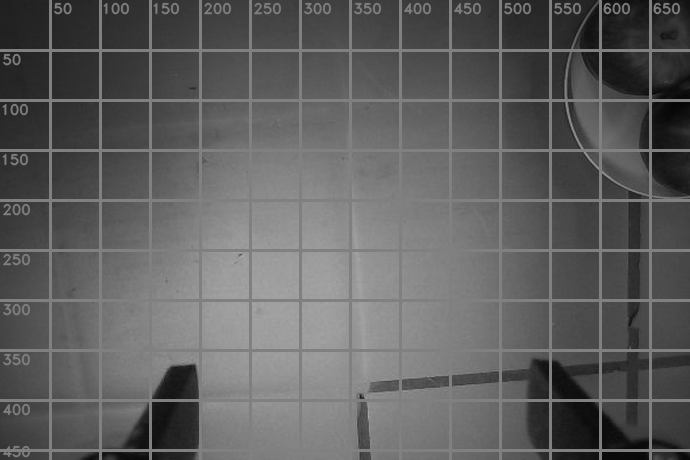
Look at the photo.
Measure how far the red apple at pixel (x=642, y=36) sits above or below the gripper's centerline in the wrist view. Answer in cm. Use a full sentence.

For the arm to point straight at the red apple at pixel (x=642, y=36), its up/down shift in the gripper's own frame is 13.0 cm up.

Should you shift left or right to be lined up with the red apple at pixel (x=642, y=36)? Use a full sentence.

To center on the red apple at pixel (x=642, y=36), the arm must translate right.

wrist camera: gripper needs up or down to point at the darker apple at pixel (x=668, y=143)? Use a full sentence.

In my own camera frame, to point at the darker apple at pixel (x=668, y=143) I have to go up.

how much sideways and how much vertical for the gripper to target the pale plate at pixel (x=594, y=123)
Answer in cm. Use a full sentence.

The alignment correction needed for the pale plate at pixel (x=594, y=123) in the gripper's own frame is 20.6 cm right and 7.2 cm up.

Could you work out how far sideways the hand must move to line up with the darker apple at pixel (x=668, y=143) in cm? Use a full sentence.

To be in line with the darker apple at pixel (x=668, y=143), the fingertips should slide 24.1 cm right.

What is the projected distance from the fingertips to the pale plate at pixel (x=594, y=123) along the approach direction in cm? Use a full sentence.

In the pointing direction, the distance still to close between the jaws and the pale plate at pixel (x=594, y=123) is 28.1 cm.

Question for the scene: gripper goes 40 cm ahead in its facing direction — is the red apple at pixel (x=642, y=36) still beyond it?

no

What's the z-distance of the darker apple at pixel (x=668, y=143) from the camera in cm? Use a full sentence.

Along the camera's viewing axis, the darker apple at pixel (x=668, y=143) is 39.3 cm out.

